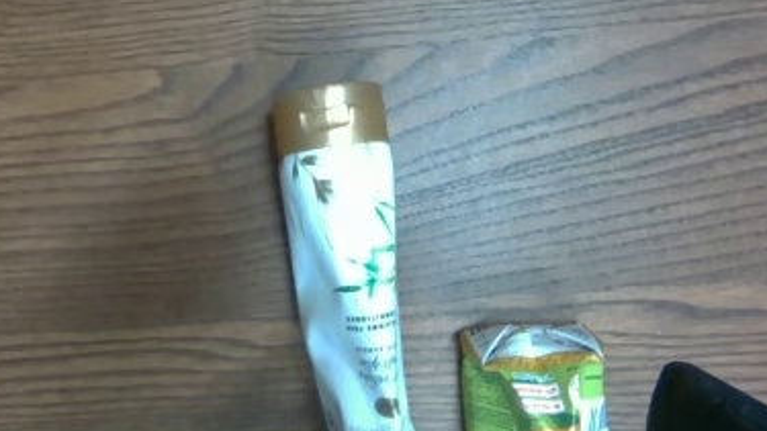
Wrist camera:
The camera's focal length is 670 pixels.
| the gold cap left or right of hand | Right |
| remaining stroke from the gripper tips to the gold cap | 18.3 cm |
